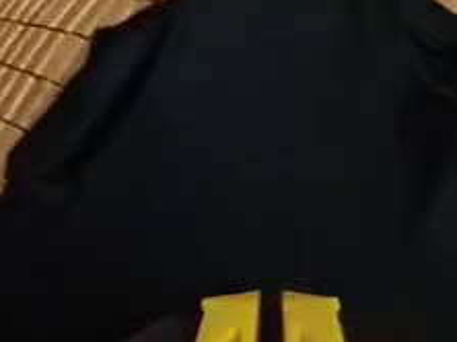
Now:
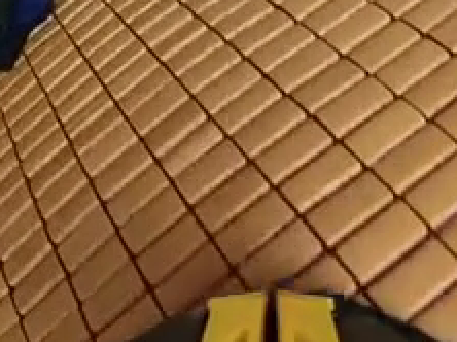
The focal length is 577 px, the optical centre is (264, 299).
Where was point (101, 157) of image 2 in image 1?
[56, 14]
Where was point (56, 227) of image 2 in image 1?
[33, 65]
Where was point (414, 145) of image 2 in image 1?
out of view
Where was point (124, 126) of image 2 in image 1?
out of view
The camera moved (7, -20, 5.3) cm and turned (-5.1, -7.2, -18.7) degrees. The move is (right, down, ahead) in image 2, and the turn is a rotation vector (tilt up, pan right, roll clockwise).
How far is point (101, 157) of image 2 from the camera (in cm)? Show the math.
Match in image 1: (56, 14)
Lens distortion: too large to triangulate
Estimated depth ≈ 33.4 cm
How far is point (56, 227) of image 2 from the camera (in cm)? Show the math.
Match in image 1: (33, 65)
Lens distortion: too large to triangulate
Estimated depth ≈ 32.8 cm
